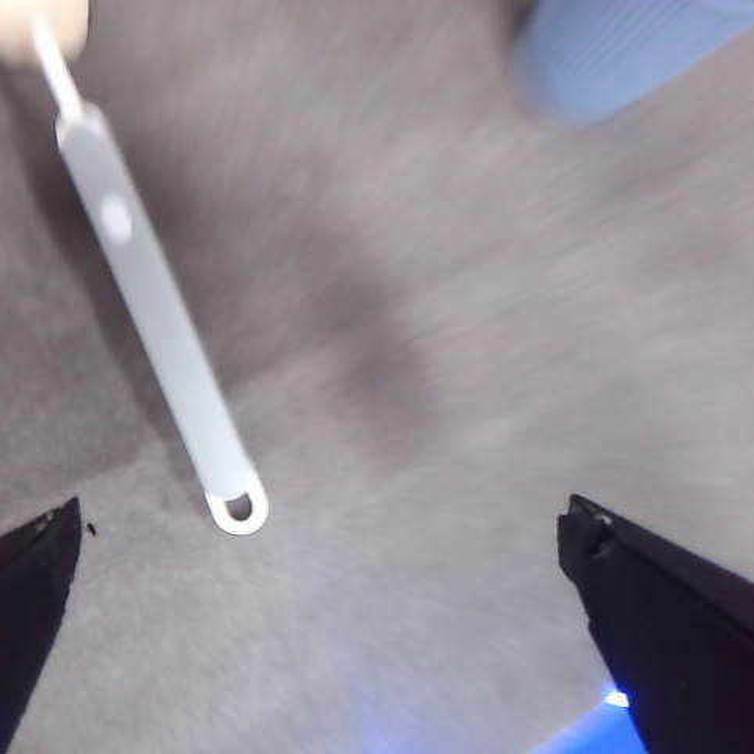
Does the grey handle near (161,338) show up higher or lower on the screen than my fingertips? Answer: Higher.
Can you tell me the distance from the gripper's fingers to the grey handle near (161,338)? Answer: About 0.147 m.
